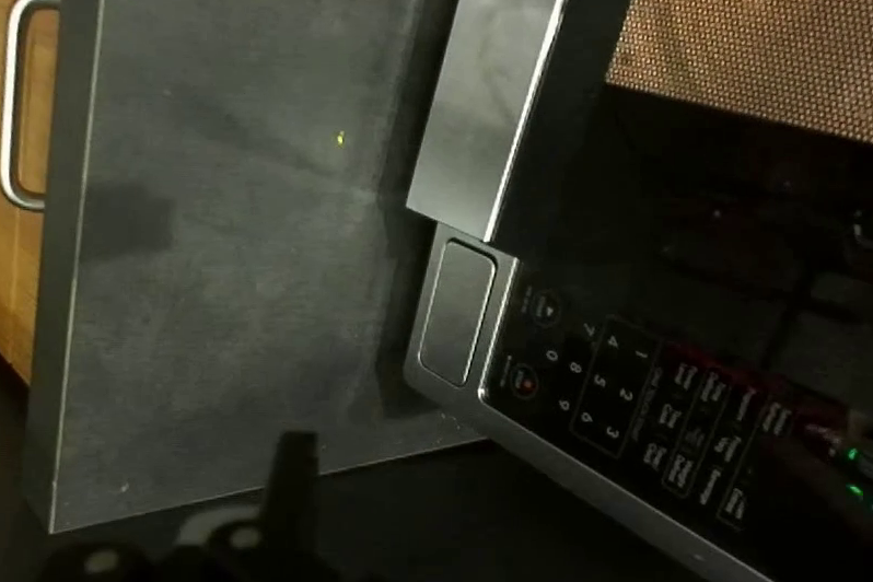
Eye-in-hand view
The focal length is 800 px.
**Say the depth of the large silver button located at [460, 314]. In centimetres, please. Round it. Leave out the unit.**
39

